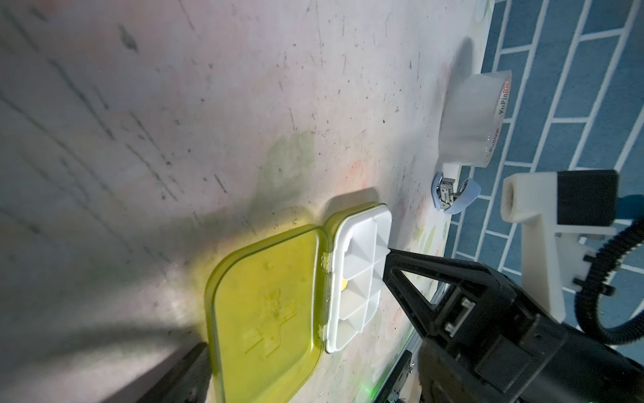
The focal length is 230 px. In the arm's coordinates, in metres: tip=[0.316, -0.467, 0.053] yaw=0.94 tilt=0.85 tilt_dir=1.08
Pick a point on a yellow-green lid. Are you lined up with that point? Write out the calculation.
Yellow-green lid: at (265, 288)
Going straight down, the gripper lands at: (267, 305)
Offset right in the image ≈ -0.001 m
Offset up in the image ≈ 0.009 m
Image right, in the arm's axes = (cos(yaw), sin(yaw)) = (cos(0.94), sin(0.94)) = (0.590, 0.808)
Image up, in the arm's axes = (-sin(yaw), cos(yaw)) = (-0.808, 0.590)
Move = offset right * image right + offset up * image up = -0.001 * (0.590, 0.808) + 0.009 * (-0.808, 0.590) = (-0.008, 0.005) m
Target = tip + move = (0.316, -0.467) + (-0.008, 0.005) = (0.308, -0.462) m
Distance to move = sqrt((-0.008)^2 + 0.005^2) = 0.009 m
Lined up (within 0.02 m)? 0.009 < 0.02, so yes
